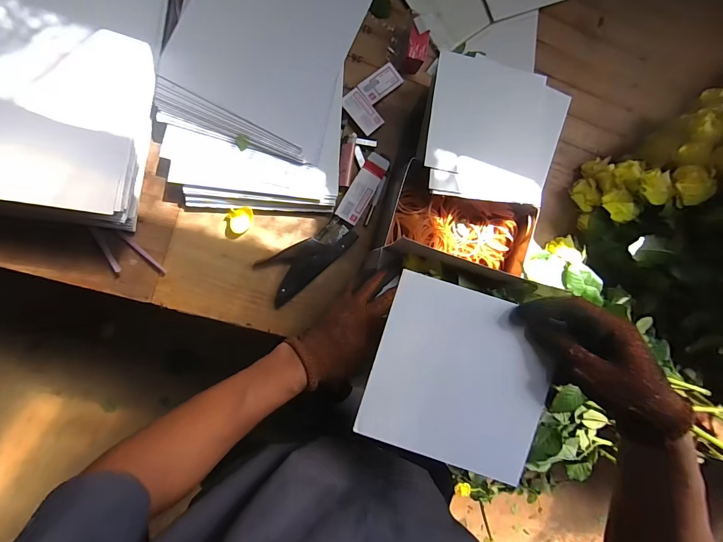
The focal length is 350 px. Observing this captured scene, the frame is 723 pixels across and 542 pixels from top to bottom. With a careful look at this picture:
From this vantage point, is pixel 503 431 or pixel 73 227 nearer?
pixel 503 431

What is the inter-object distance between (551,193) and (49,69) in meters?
0.716

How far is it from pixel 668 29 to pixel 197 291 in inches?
40.59

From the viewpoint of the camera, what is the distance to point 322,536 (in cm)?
28.2

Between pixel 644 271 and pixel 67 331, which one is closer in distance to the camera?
pixel 644 271

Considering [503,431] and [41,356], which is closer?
[503,431]

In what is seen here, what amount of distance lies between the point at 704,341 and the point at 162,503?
2.622ft

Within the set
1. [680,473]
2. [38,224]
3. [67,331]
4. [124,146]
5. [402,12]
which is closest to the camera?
[680,473]

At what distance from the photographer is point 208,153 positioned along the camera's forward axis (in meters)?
0.482

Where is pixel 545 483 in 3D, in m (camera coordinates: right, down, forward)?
(0.807, 0.931, 1.533)

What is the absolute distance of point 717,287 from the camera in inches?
21.38

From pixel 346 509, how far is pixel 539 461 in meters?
0.280

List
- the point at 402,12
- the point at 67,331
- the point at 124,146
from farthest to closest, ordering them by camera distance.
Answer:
the point at 67,331 > the point at 402,12 > the point at 124,146

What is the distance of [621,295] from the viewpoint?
1.870ft

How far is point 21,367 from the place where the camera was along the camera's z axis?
1.208m

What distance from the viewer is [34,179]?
0.372m

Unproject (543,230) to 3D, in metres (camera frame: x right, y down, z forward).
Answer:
(0.317, -0.070, 0.609)

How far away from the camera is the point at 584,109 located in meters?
0.629

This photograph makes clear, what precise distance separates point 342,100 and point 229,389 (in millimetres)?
428

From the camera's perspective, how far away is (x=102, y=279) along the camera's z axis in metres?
0.494

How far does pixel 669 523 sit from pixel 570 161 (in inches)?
21.19

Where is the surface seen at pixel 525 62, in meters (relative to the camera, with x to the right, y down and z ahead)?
(0.284, -0.362, 0.606)

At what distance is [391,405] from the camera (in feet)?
1.055
